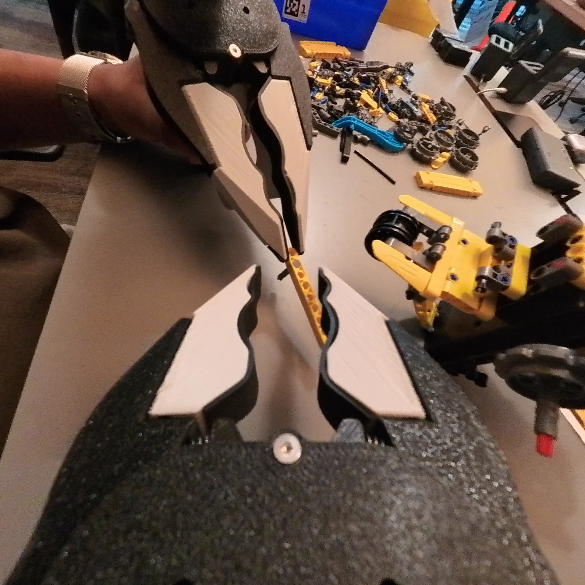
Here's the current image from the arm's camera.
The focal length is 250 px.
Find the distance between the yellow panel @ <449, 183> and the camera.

30.4 cm

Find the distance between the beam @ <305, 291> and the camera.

15.6 cm

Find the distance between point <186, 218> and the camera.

20.7 cm

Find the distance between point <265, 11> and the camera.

13.6 cm

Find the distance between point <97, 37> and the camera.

73.1 cm

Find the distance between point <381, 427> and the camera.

6.3 cm

